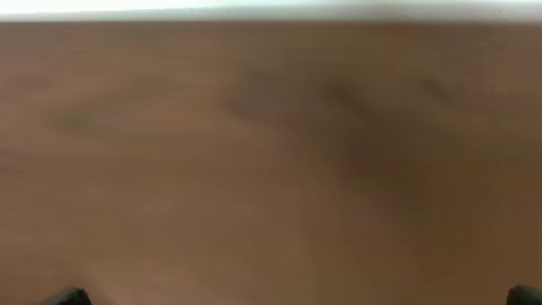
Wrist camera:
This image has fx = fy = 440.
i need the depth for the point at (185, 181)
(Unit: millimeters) 343 millimeters
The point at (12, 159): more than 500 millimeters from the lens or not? no
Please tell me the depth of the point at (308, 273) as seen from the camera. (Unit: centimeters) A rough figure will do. 31 centimeters
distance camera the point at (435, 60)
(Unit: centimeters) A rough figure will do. 37 centimeters
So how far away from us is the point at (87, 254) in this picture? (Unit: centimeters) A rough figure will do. 33 centimeters
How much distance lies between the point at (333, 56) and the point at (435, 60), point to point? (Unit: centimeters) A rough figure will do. 9 centimeters
